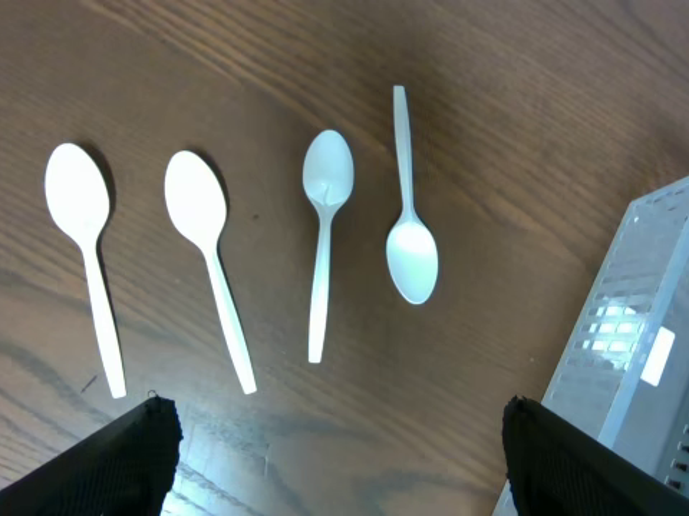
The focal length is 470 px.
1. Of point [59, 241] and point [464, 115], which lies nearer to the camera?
Point [59, 241], it seems.
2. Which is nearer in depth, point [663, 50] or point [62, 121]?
Point [62, 121] is closer.
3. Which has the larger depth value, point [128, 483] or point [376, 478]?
Looks like point [376, 478].
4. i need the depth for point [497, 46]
Point [497, 46] sits about 380 millimetres away.
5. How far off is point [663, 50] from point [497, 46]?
About 154 millimetres apart.
